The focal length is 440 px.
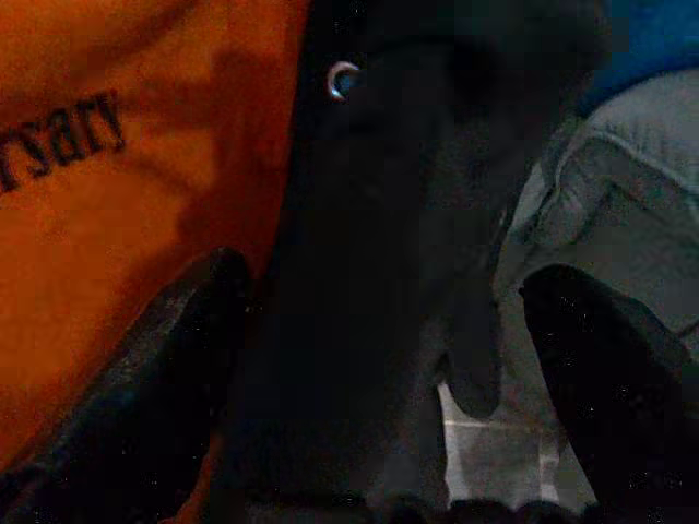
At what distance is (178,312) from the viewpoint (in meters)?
0.074

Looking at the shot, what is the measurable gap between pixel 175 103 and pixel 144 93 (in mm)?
12

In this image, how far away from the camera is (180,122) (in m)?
0.176

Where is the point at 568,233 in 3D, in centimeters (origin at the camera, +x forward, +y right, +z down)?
(51.1, 25.4, -2.8)

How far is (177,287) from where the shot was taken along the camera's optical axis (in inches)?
3.18

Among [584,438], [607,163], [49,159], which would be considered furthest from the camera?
[607,163]

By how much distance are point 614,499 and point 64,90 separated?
0.181m

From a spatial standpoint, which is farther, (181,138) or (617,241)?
(617,241)

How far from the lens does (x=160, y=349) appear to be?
0.221 ft

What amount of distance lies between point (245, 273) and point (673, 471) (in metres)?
0.089

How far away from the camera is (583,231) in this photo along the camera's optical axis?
0.493 metres

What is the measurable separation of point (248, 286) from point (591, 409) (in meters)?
0.085

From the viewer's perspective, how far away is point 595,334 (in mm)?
78

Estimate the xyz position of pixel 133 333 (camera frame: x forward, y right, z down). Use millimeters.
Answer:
(70, -34, 12)

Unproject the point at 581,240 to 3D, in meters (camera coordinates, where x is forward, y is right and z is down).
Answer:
(0.499, 0.263, -0.018)

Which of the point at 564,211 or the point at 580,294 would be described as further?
the point at 564,211

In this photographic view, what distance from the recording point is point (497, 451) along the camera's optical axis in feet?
2.508

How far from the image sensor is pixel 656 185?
0.376m

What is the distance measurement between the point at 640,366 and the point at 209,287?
7.3 cm

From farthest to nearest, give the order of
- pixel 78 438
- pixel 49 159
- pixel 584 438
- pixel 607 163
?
pixel 607 163
pixel 49 159
pixel 584 438
pixel 78 438

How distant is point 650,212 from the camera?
0.390m

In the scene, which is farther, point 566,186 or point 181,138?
point 566,186

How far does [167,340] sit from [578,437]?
0.073m
